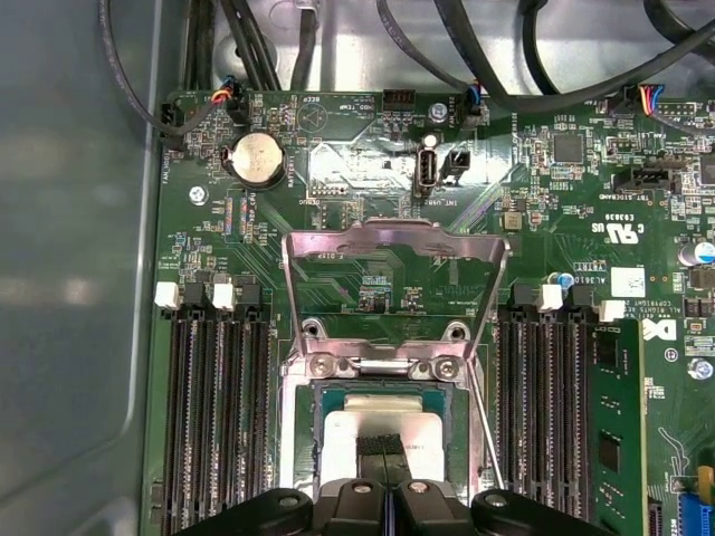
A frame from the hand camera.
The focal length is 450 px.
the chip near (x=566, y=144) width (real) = 12 millimetres
